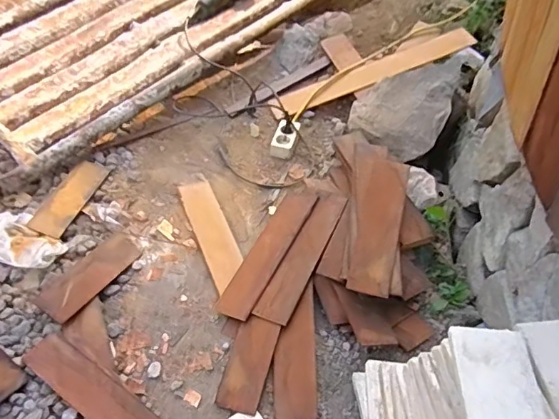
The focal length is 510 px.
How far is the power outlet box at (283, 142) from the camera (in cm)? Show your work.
Edge pixels: (295, 121), (281, 159)
Real size ≈ 10.4 cm
Size in pixels = √((295 - 281)² + (159 - 121)²) = 40 px
Depth = focal length · real size / size in pixels = 510 · 10.4 / 40 = 132.6 cm
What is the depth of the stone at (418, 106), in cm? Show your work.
Edge pixels: (464, 51), (408, 162)
Real size ≈ 31.8 cm
Size in pixels = √((464 - 408)² + (162 - 51)²) = 124 px
Depth = focal length · real size / size in pixels = 510 · 31.8 / 124 = 130.8 cm
